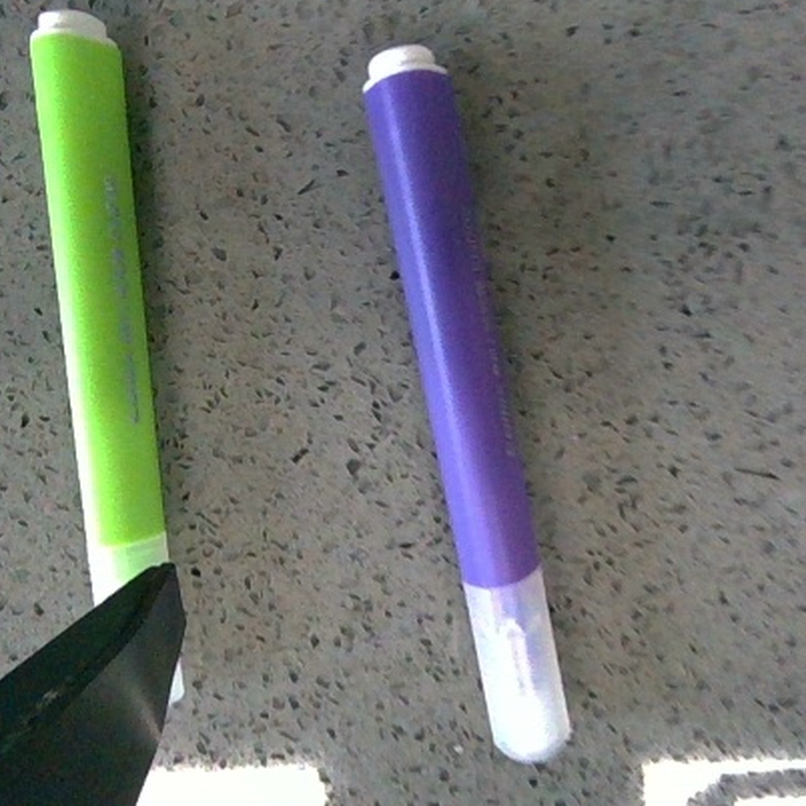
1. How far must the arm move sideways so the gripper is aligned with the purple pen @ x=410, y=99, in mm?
11mm left
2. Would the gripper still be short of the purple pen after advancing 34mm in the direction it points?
yep
